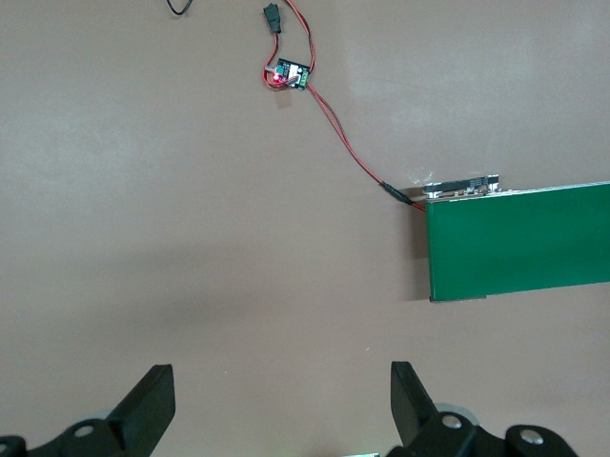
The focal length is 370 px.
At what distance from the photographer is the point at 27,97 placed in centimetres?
56.0

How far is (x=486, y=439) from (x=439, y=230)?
45.6 centimetres

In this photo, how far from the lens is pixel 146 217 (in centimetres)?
59.5

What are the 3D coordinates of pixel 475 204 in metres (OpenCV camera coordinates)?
(0.238, -0.041, 0.525)

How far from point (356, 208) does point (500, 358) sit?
1.218ft

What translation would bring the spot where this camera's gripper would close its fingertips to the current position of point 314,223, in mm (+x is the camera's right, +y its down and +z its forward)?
(20, -77, 435)

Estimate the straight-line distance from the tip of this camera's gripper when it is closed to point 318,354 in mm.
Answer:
499

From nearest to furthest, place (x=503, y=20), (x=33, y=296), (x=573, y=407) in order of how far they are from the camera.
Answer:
1. (x=503, y=20)
2. (x=33, y=296)
3. (x=573, y=407)

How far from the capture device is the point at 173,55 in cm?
55.2

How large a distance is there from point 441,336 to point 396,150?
0.327 meters

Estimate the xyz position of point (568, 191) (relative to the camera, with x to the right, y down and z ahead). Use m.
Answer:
(0.371, -0.058, 0.522)

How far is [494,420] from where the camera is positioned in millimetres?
665

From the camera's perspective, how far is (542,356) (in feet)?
2.111

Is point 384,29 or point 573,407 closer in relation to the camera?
point 384,29

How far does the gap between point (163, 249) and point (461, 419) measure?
575 millimetres

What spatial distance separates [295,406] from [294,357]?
0.095 meters

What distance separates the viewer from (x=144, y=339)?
632 mm

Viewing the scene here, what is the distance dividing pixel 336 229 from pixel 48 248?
1.561ft

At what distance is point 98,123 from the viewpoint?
0.568 metres

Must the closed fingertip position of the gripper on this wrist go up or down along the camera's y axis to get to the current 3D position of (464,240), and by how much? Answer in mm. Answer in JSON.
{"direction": "up", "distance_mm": 51}

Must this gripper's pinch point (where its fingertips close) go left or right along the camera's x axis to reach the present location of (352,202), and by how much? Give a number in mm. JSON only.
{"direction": "right", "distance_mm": 81}

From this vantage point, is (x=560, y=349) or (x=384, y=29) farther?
(x=560, y=349)

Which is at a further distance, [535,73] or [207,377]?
[207,377]

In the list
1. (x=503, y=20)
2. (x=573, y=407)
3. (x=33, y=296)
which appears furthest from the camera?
(x=573, y=407)

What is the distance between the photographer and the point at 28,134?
0.570 metres

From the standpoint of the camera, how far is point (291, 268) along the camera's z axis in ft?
2.008

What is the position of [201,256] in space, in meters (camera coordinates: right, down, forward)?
(-0.175, 0.039, 0.607)
